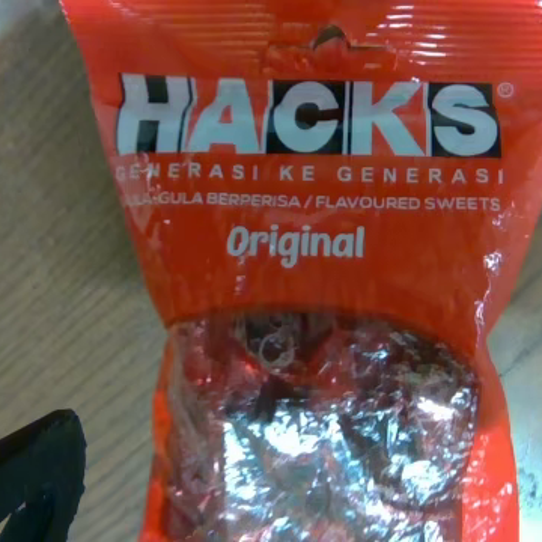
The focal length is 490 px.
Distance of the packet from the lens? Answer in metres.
About 0.104 m.
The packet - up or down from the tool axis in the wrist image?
The answer is up.
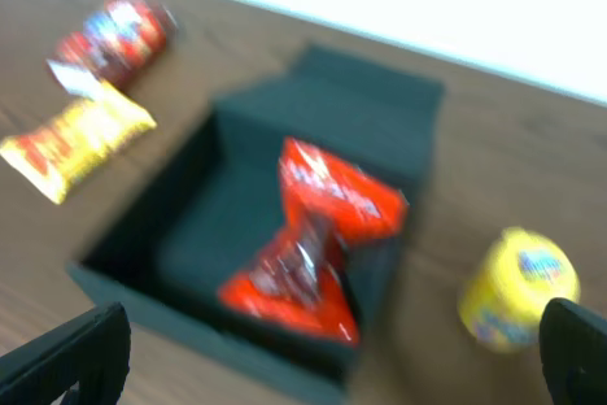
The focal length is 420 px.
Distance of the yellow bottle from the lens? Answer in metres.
About 0.279 m.
